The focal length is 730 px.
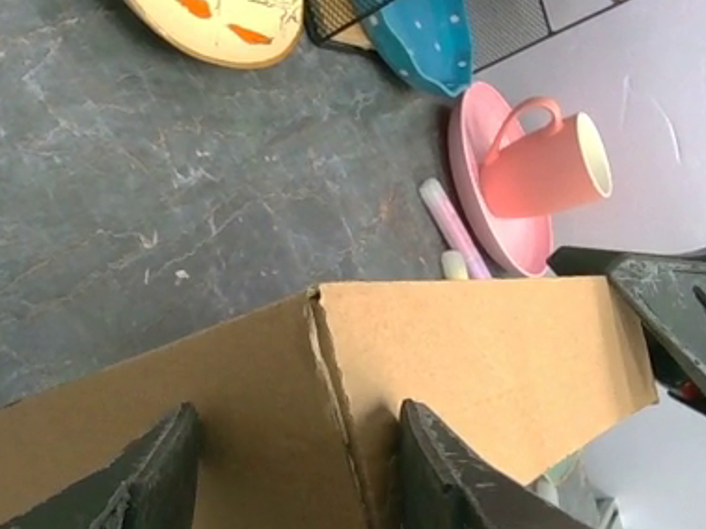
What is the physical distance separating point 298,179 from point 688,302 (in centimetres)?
24.5

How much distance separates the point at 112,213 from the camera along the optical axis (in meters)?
0.33

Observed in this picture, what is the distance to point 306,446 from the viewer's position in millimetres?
134

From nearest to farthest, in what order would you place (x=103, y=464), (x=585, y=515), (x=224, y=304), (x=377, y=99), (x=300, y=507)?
1. (x=300, y=507)
2. (x=103, y=464)
3. (x=224, y=304)
4. (x=377, y=99)
5. (x=585, y=515)

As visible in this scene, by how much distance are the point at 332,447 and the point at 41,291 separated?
201 mm

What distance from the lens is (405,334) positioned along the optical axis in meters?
0.16

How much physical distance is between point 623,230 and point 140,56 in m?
0.56

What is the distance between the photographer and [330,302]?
13.9 centimetres

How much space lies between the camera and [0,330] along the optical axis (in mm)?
269

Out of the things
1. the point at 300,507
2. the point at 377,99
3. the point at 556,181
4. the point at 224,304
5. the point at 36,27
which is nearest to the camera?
the point at 300,507

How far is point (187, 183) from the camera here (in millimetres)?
382

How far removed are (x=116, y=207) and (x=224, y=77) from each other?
0.13m

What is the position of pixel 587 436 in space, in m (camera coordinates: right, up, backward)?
(0.079, -0.059, -0.249)

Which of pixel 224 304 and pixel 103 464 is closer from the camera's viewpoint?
pixel 103 464

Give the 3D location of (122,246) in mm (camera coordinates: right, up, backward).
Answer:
(-106, 8, -332)

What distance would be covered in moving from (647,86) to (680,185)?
0.334ft

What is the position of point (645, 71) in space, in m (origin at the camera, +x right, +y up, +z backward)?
(0.283, 0.186, -0.746)

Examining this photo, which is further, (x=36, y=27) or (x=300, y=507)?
(x=36, y=27)

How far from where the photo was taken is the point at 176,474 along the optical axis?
0.11 metres

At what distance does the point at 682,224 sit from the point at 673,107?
0.11 m

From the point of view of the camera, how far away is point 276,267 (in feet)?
1.39

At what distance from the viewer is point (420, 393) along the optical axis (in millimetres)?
160

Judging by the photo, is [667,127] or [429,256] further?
[667,127]
